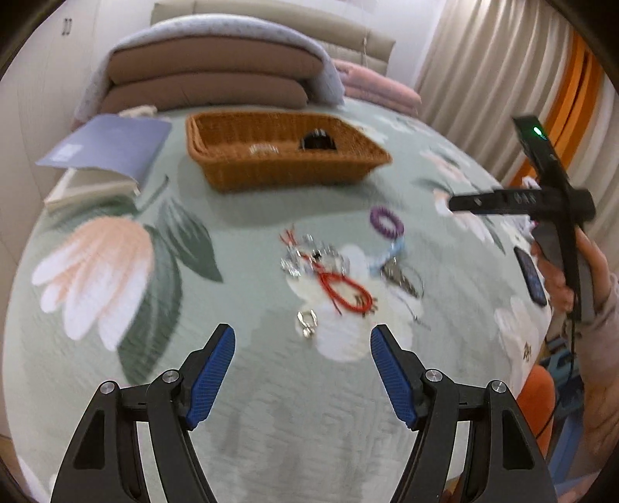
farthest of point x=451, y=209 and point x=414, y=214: point x=414, y=214
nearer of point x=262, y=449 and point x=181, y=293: point x=262, y=449
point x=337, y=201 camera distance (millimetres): 320
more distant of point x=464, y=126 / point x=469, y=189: point x=464, y=126
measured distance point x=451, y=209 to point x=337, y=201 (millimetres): 156
